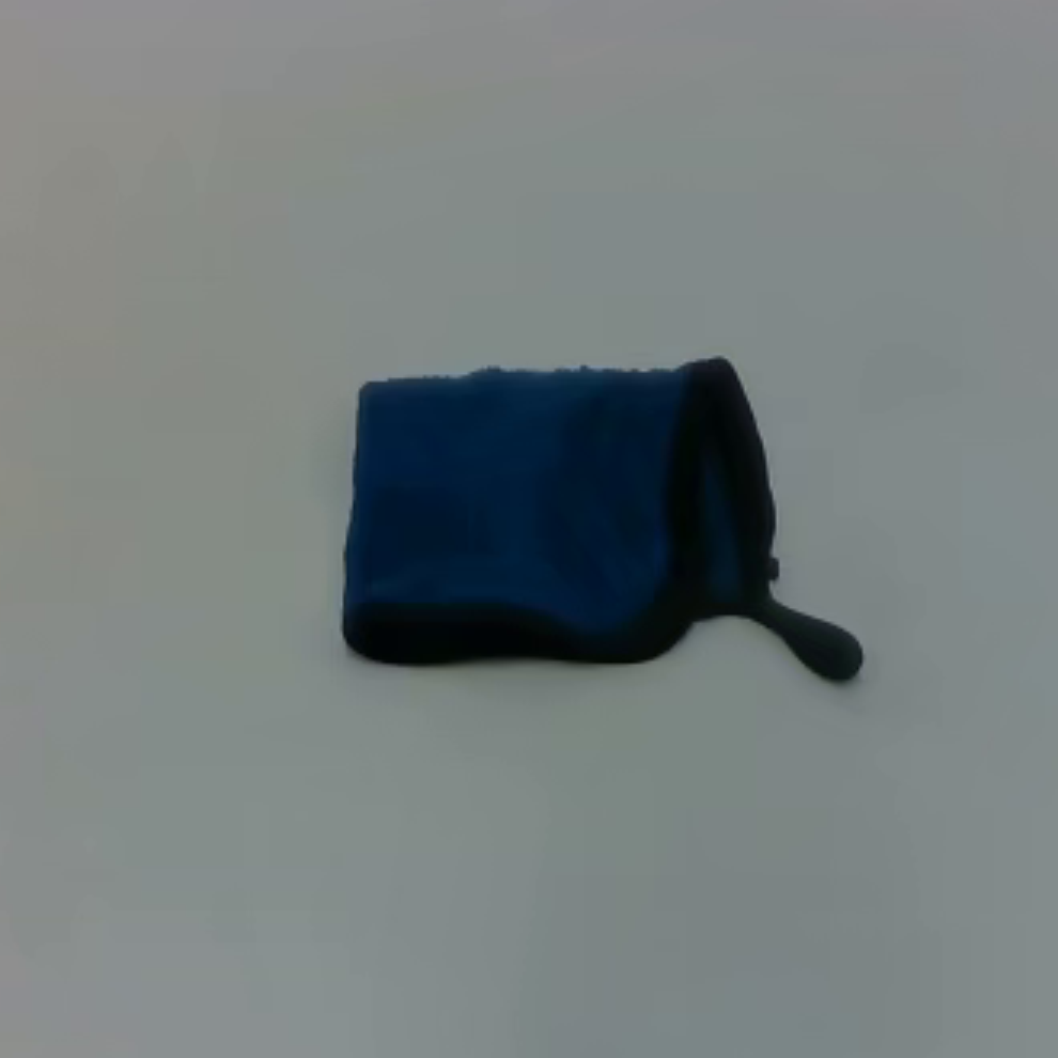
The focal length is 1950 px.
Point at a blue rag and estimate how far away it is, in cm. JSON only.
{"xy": [540, 514], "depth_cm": 57.6}
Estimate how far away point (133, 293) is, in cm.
65.2
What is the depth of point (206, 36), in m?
0.728
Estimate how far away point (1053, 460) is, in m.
0.604
